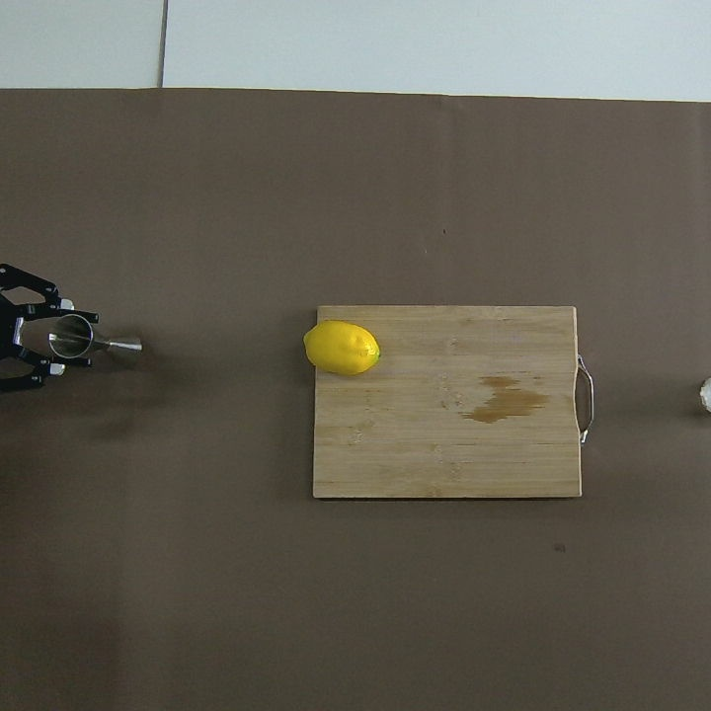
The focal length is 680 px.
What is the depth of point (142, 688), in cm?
81.7
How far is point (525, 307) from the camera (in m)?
0.88
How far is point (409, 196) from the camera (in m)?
0.92
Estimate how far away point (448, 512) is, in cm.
85.6
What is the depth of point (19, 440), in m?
0.85
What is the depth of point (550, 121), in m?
0.93
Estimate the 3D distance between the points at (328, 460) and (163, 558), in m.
0.24
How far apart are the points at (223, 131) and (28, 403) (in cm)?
43.6
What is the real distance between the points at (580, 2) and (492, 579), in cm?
80.5
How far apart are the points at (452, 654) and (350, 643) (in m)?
0.13
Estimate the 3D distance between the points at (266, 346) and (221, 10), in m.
0.48
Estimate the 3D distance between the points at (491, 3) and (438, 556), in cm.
76.7
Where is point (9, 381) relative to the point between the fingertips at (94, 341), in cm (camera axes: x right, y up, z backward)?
-6.4, -4.4, 4.9
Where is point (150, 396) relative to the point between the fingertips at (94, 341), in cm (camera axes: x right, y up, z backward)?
1.8, -6.8, -10.4
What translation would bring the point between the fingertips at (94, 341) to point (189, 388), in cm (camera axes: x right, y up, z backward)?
6.6, -5.8, -10.7
